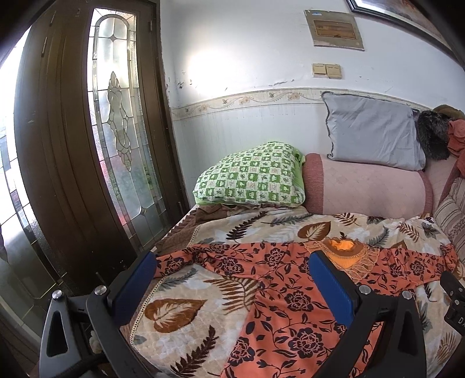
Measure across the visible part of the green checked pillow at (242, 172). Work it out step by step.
Physical size: about 48.7 cm
Opposite edges: (203, 172), (301, 174)
Size in the image = sqrt((301 - 203)^2 + (174 - 172)^2) = 98 px
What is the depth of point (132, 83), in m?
0.77
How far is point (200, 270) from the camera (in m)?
0.52
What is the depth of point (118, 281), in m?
0.07
